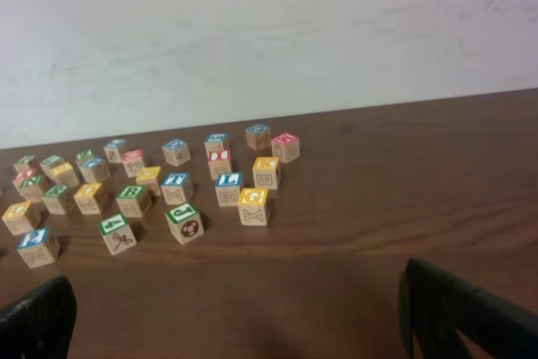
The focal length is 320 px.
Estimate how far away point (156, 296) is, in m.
0.302
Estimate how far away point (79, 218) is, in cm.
42.8
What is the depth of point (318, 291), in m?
0.277
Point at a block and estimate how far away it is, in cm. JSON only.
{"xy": [182, 215], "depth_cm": 34.7}
